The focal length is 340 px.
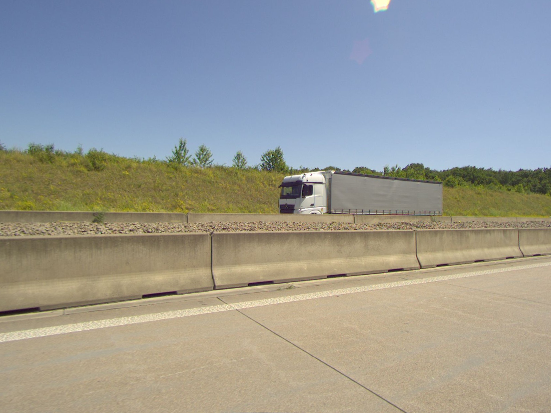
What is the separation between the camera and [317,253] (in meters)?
7.76

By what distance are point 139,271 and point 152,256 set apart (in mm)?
317

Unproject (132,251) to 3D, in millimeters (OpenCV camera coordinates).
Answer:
(-2381, 713, 5566)

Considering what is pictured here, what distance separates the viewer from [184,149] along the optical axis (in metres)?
38.4

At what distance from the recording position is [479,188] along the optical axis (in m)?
70.9

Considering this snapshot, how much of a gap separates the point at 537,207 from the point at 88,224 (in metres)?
94.3

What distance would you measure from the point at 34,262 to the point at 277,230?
4.28 m

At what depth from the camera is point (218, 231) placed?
6.49 m

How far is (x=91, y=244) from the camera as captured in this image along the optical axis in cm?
524

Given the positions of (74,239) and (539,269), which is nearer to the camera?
(74,239)

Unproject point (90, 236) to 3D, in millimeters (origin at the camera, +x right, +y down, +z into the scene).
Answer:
(-2901, 458, 5219)

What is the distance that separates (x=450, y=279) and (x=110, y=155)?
32869 millimetres

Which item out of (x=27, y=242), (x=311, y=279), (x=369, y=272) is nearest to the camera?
(x=27, y=242)

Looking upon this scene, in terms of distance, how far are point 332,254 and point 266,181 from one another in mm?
31945

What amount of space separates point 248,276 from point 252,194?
96.6 ft

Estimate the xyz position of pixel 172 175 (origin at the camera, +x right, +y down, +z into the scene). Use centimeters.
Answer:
(-1029, -294, 3348)

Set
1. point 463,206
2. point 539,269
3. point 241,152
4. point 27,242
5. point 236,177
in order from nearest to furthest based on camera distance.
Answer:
point 27,242 < point 539,269 < point 236,177 < point 241,152 < point 463,206

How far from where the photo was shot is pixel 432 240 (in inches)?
397

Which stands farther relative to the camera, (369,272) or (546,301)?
(369,272)

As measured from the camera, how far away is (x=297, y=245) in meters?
7.43

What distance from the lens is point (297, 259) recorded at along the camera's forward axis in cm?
741

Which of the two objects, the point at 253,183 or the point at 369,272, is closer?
the point at 369,272

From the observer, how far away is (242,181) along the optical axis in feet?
123
